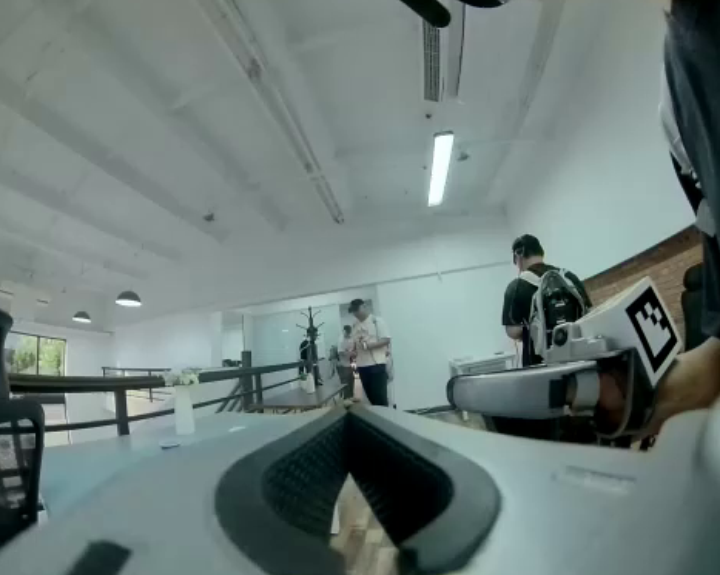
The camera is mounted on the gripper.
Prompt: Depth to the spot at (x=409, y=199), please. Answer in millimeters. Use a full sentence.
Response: The spot at (x=409, y=199) appears at a camera distance of 4137 millimeters.

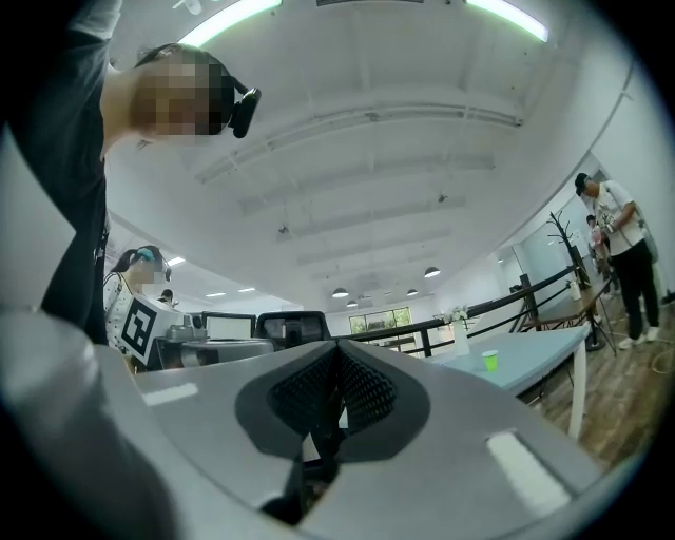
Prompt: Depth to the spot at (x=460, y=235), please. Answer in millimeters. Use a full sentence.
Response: The spot at (x=460, y=235) appears at a camera distance of 4616 millimeters.

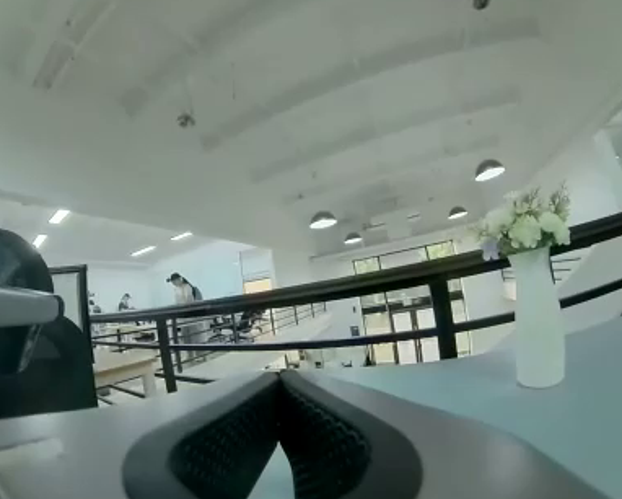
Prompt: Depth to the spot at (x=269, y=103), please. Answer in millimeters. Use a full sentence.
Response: The spot at (x=269, y=103) appears at a camera distance of 3476 millimeters.

